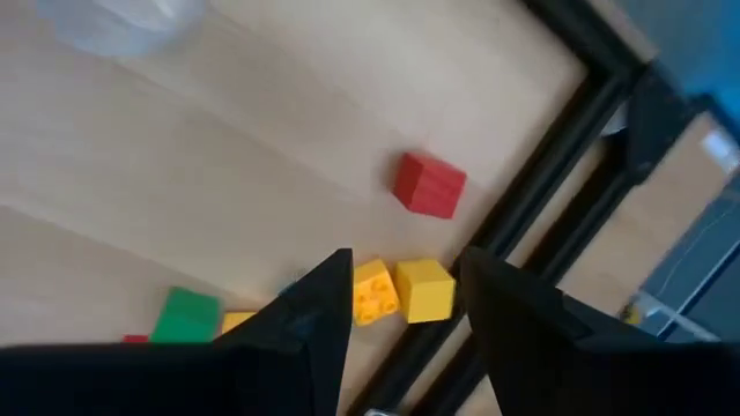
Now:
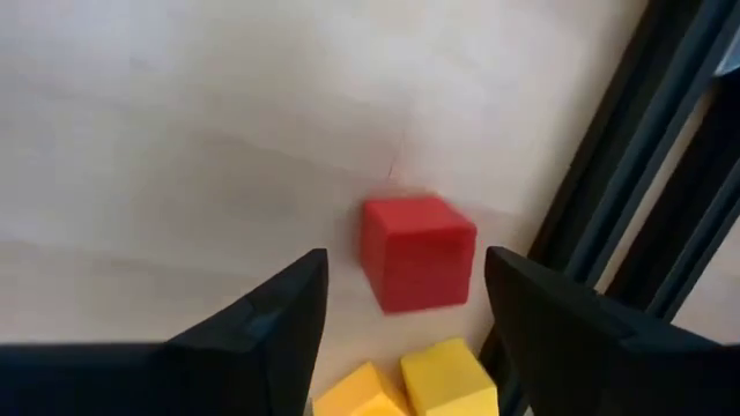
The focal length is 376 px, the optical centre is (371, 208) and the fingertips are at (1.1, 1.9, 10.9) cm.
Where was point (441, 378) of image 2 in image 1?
[422, 272]
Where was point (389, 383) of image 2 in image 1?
[388, 273]
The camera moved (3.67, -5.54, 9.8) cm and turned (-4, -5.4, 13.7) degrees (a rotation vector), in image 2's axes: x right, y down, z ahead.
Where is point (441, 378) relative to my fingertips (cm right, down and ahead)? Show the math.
Match in image 1: (422, 272)
Lens distortion: small
With the camera's turn undone = (422, 272) rotated by (4, 5.4, -13.7) degrees = (469, 228)
Shift in y = 228 − 378 = -150 px
Pixels from centre = 228 − 208 = 20 px
Depth = (focal length × move down − pixels from centre × move ahead) ÷ shift = (376 × (-5.54) − 20 × 9.8) ÷ (-150) = (-2083.04 − 196) ÷ (-150) = -2279.04 ÷ (-150) = 15.2 cm
Right of the camera = (x − centre x) × depth ÷ focal length = (441 − 371) × 15.2 ÷ 376 = 2.8 cm
Down from the camera = (y − centre y) × depth ÷ focal length = (378 − 208) × 15.2 ÷ 376 = 6.9 cm
Offset = (right, down, depth) − fingertips = (2.8, 6.9, 15.2) − (1.1, 1.9, 10.9) = (1.7, 5.0, 4.3) cm
Between the fingers? no
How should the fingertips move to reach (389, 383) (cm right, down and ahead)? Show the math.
Match in image 1: (388, 273)
Lens distortion: small
With the camera's turn undone = (388, 273) rotated by (4, 5.4, -13.7) degrees = (435, 237)
Shift in y = 237 − 383 = -146 px
Pixels from centre = 237 − 208 = 29 px
Depth = (focal length × move down − pixels from centre × move ahead) ÷ shift = (376 × (-5.54) − 29 × 9.8) ÷ (-146) = (-2083.04 − 284.2) ÷ (-146) = -2367.24 ÷ (-146) = 16.2 cm
Right of the camera = (x − centre x) × depth ÷ focal length = (389 − 371) × 16.2 ÷ 376 = 0.8 cm
Down from the camera = (y − centre y) × depth ÷ focal length = (383 − 208) × 16.2 ÷ 376 = 7.5 cm
Offset = (right, down, depth) − fingertips = (0.8, 7.5, 16.2) − (1.1, 1.9, 10.9) = (-0.3, 5.6, 5.3) cm
Between the fingers? no
